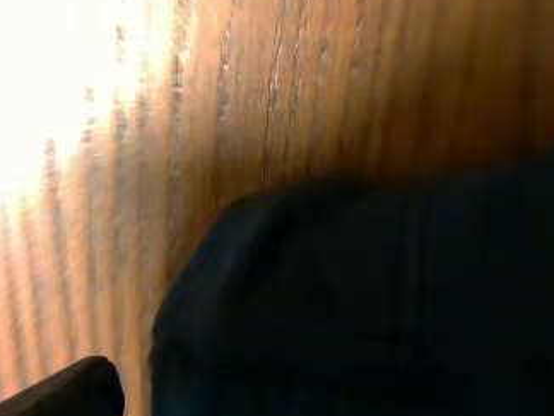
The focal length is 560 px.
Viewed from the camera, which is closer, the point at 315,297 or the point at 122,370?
the point at 315,297

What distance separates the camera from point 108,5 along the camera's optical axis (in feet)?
0.305

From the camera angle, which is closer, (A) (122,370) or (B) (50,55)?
(B) (50,55)

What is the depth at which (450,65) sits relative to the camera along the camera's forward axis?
9.9 centimetres

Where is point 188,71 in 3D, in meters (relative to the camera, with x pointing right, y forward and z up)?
(-0.014, 0.098, 0.023)

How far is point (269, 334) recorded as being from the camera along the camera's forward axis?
0.303ft

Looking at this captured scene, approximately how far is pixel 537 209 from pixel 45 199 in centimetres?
8.6

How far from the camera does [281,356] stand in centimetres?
9.2

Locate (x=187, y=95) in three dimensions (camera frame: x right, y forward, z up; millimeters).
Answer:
(-15, 99, 19)

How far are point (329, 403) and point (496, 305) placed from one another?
32mm

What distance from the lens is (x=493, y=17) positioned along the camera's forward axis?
96mm

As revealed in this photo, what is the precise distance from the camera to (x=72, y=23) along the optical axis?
94mm

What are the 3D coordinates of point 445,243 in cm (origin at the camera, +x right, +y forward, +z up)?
(2.9, 9.1, -0.6)

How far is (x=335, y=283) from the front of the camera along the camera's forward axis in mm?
93

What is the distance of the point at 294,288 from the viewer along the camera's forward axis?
93 millimetres

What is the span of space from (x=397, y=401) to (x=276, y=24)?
0.218 feet

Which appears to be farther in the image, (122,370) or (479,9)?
(122,370)

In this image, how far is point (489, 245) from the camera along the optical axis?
0.091 meters

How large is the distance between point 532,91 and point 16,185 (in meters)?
0.095

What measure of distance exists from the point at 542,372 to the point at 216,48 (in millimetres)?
79

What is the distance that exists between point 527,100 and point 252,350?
69mm
